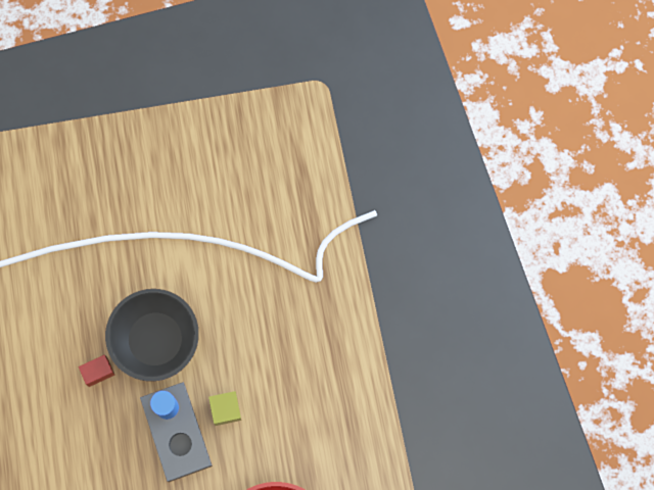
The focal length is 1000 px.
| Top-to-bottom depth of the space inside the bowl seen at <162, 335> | 2.6 cm |
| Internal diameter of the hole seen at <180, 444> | 2.2 cm |
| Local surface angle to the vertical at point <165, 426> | 90° |
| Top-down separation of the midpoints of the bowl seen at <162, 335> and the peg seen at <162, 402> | 6.9 cm |
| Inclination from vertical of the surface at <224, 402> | 90° |
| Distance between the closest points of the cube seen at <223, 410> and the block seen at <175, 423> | 1.5 cm |
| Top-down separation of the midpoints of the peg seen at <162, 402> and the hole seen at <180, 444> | 3.6 cm |
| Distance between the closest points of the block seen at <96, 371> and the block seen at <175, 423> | 3.6 cm |
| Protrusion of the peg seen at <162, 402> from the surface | 4.1 cm |
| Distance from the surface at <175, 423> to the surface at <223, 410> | 4.6 cm |
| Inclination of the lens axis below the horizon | 74° |
